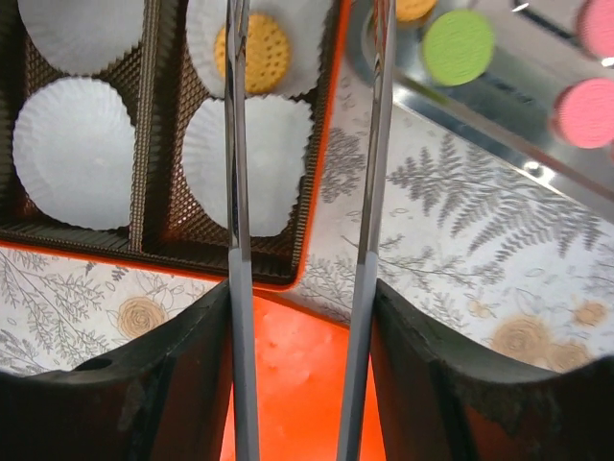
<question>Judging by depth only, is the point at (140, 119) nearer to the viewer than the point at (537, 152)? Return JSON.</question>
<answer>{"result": true}</answer>
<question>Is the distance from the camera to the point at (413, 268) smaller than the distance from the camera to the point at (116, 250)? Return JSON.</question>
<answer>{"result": false}</answer>
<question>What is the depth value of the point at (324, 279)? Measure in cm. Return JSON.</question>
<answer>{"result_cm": 31.0}</answer>
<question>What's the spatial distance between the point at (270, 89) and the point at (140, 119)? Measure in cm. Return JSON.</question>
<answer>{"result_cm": 8.3}</answer>
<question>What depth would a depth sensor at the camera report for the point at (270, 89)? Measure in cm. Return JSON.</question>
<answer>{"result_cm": 27.1}</answer>
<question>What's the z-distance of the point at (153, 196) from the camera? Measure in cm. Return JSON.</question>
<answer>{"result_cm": 26.6}</answer>
